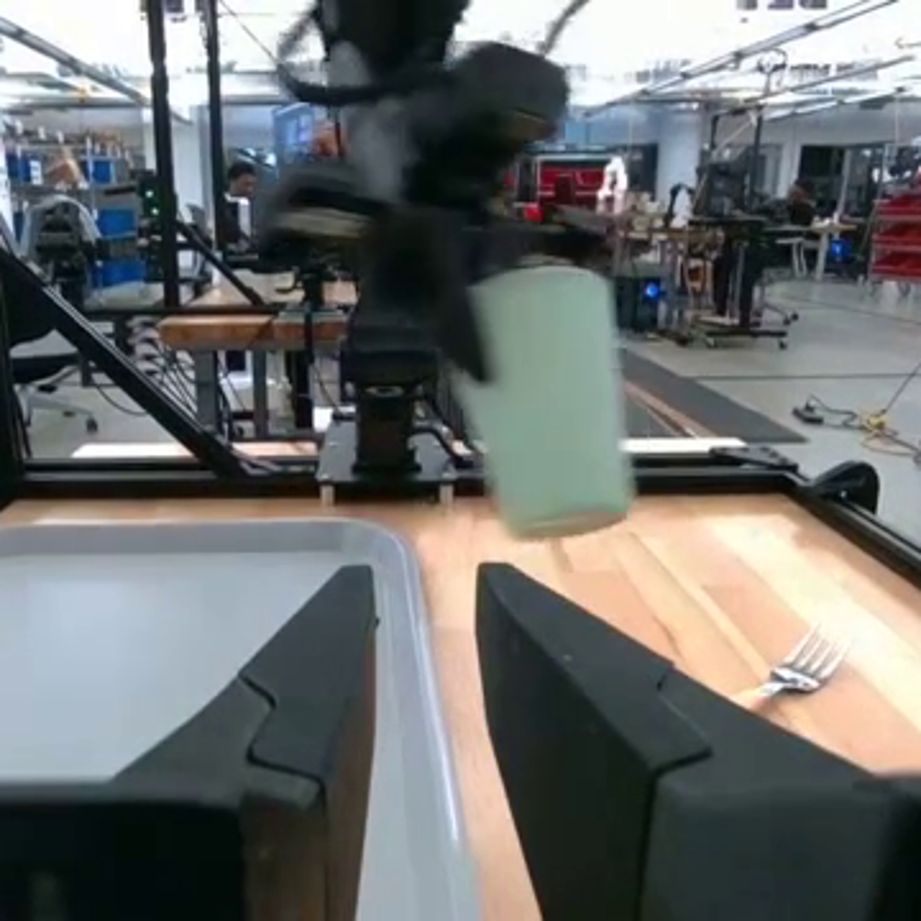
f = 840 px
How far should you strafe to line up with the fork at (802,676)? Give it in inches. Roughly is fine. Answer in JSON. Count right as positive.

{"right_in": 9}

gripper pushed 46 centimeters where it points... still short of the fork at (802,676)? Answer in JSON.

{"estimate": false}

